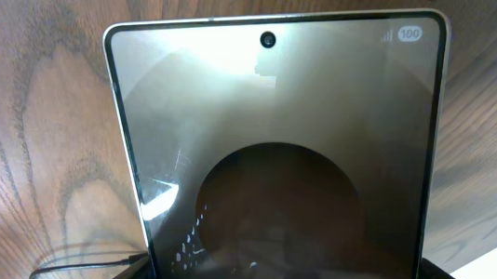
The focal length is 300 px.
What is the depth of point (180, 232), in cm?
8.7
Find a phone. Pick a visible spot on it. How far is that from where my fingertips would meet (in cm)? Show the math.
Where the fingertips would meet: pixel (289, 274), depth ≈ 9.5 cm
Phone: pixel (277, 106), depth ≈ 7.5 cm
Ahead = object depth - fingertip depth = 7.5 - 9.5 = -2.0 cm
Right of the fingertips ≈ -0.3 cm
Down from the fingertips ≈ -4.9 cm
Distance = √(ahead² + right² + down²) = √((-2.0)² + (-0.3)² + (-4.9)²) = 5.3 cm
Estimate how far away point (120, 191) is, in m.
0.25
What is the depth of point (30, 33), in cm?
14.4
